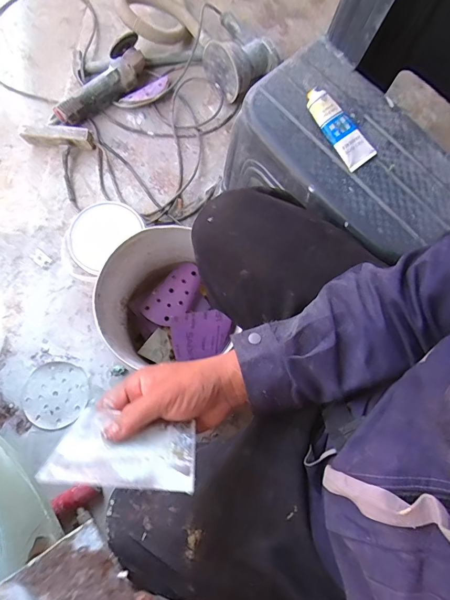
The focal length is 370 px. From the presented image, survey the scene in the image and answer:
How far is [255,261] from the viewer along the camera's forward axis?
46.0 centimetres

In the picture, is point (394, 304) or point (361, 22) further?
point (361, 22)

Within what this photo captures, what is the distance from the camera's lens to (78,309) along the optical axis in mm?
858

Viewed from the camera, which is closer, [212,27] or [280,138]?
[280,138]

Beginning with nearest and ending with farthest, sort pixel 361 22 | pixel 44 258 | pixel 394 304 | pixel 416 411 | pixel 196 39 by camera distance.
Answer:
1. pixel 416 411
2. pixel 394 304
3. pixel 361 22
4. pixel 44 258
5. pixel 196 39

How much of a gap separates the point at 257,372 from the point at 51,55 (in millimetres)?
1108

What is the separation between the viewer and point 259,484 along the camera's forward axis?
18.11 inches

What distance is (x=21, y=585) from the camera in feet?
0.88

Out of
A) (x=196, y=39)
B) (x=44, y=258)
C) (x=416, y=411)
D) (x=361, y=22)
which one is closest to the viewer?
(x=416, y=411)

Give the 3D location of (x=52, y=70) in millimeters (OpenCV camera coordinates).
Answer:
(-473, -629, 1018)

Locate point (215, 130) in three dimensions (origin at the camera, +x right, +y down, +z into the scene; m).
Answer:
(-0.025, -0.443, 0.968)

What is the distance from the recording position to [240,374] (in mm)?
395

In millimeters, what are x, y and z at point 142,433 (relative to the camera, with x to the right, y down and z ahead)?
(-81, 131, 364)

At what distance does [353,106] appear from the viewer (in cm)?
61.7

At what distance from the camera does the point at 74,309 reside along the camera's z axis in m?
0.86

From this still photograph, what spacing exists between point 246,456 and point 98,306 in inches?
13.07

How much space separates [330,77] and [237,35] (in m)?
0.53

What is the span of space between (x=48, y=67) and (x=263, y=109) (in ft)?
2.48

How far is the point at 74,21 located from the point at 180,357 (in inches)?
39.74

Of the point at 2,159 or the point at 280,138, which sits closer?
the point at 280,138

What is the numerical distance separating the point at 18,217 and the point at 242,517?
0.85 m

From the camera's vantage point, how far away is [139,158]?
95.7cm

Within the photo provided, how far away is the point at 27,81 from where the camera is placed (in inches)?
40.23
